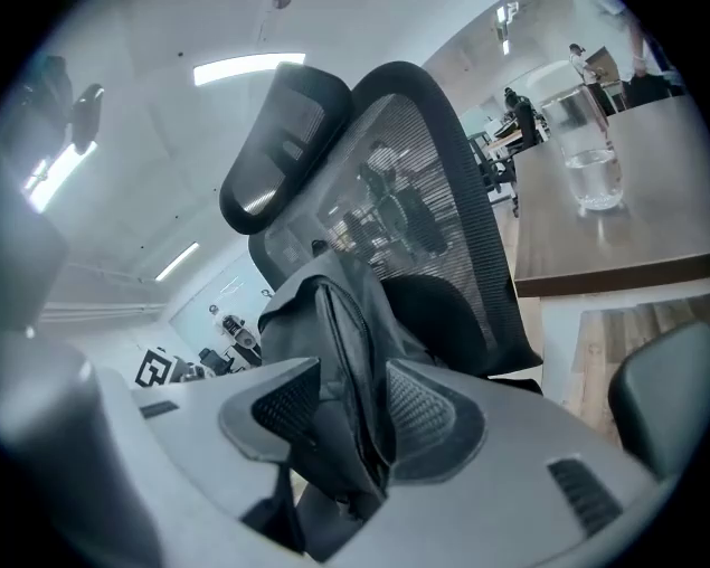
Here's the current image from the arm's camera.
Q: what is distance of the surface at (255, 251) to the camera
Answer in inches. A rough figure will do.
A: around 17in
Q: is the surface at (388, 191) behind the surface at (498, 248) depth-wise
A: yes
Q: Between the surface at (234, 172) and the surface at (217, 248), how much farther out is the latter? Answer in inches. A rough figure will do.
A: around 136in
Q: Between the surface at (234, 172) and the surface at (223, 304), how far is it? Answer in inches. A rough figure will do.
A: around 191in
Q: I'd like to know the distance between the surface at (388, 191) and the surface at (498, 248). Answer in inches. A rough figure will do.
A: around 6in
